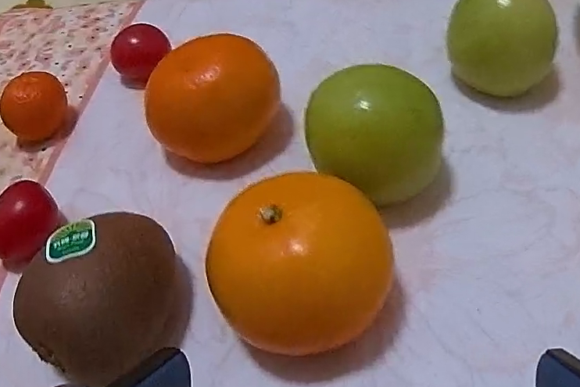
Prompt: Would a coin placed midway between the large orange located at (301, 256) and the kiwi be on the right of the kiwi in the photo?
Response: yes

Prompt: Trimming a strip off just one side edge, which side, left or right, would you crop to cut out the kiwi but keep the large orange located at (301, 256)?
Response: left

